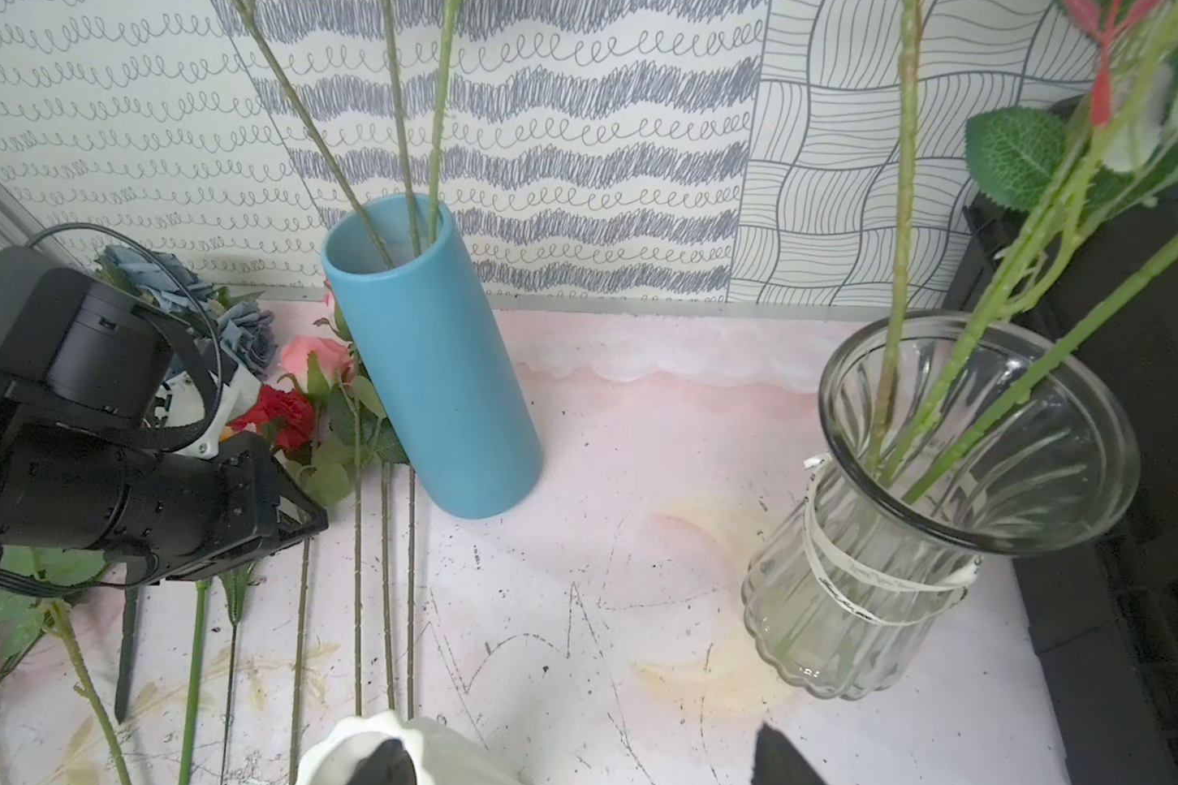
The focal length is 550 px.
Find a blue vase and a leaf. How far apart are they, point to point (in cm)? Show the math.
Blue vase: at (416, 310), depth ≈ 28.1 cm
Leaf: at (1011, 137), depth ≈ 19.7 cm
Offset in the image plane ≈ 24.3 cm
Depth offset = 28.1 − 19.7 = 8.4 cm
Straight-line distance = √(offset in the image plane² + depth offset²) = √(24.3² + 8.4²) = 25.7 cm
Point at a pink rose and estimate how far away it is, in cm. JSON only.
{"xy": [334, 360], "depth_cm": 49.2}
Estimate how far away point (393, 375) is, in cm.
31.1
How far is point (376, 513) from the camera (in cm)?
45.1
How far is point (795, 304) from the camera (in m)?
0.539
